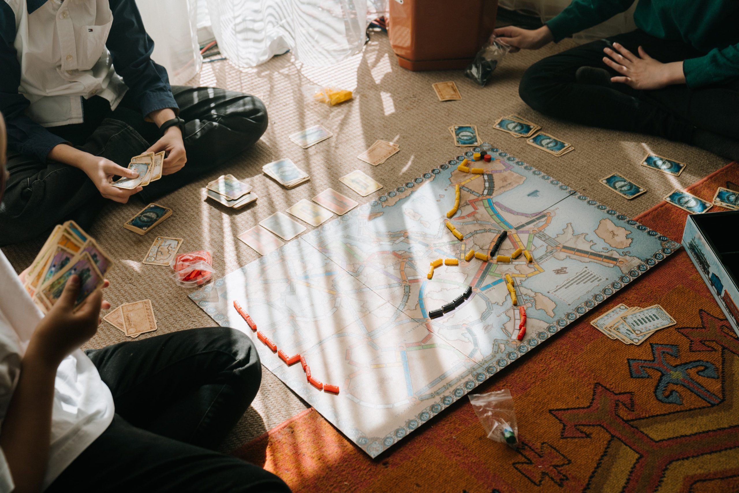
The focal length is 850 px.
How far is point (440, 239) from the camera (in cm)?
143.4
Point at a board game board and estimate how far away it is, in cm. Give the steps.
Location: (393, 295)
Edge pixels: (260, 347), (677, 244)
Size in pixels = sqrt((677 - 260)^2 + (347 - 244)^2) = 430 px
Real size: about 68.0 cm
Depth = focal length * real size / size in pixels = 850 * 68.0 / 430 = 134.4 cm
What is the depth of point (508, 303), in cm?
130.0
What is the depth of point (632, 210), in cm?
148.3
